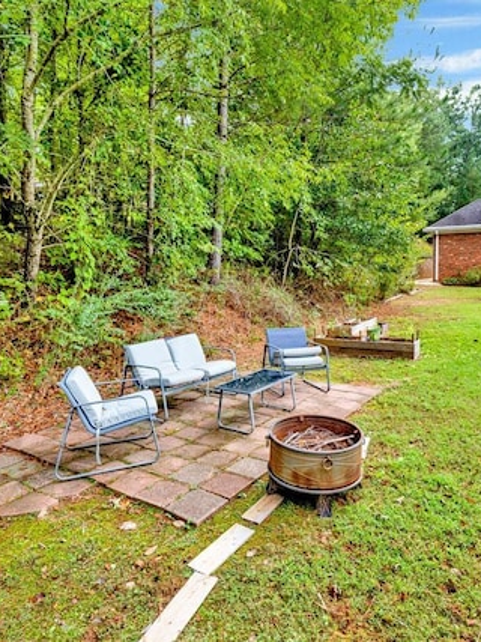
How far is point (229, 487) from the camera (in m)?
3.155
